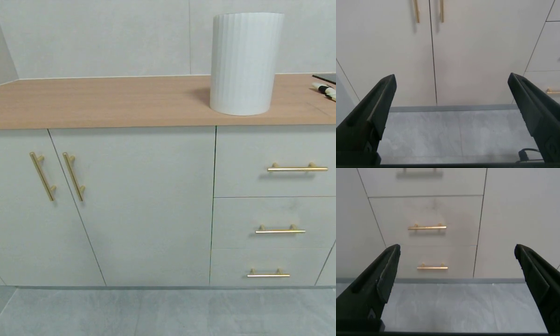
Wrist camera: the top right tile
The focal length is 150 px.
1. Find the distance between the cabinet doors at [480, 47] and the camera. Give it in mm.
613
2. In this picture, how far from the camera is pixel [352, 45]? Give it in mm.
565
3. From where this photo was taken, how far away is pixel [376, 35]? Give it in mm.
547
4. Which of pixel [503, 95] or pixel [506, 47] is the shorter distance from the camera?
pixel [506, 47]
